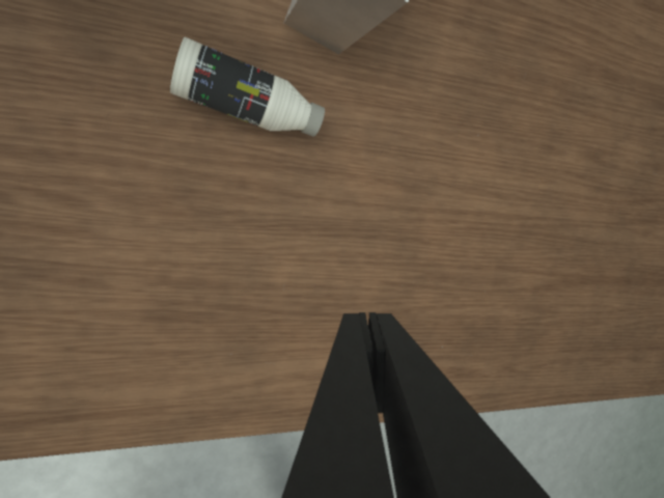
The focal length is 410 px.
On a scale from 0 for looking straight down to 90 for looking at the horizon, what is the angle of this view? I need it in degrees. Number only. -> 22
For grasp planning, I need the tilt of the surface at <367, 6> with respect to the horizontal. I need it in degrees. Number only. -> 90
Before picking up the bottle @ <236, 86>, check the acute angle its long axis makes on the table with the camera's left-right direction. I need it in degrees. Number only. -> 19
